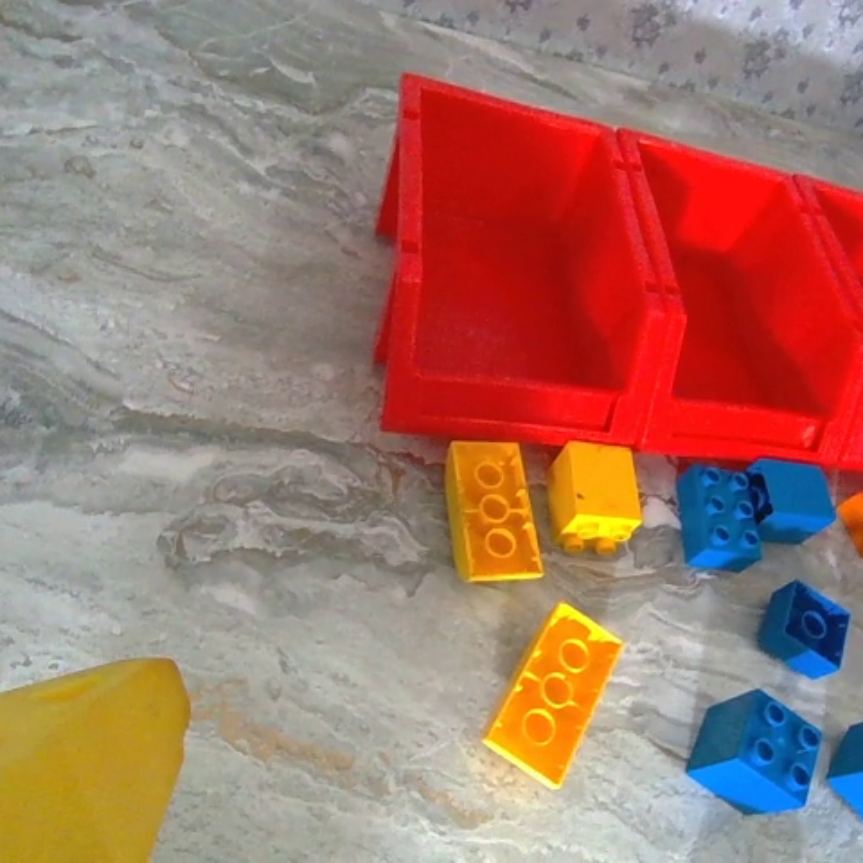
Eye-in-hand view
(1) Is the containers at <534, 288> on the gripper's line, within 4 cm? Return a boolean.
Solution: true
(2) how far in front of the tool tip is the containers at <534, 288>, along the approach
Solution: That'd be 337 mm.
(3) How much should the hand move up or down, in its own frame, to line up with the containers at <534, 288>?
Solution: The gripper should go 30 mm down.
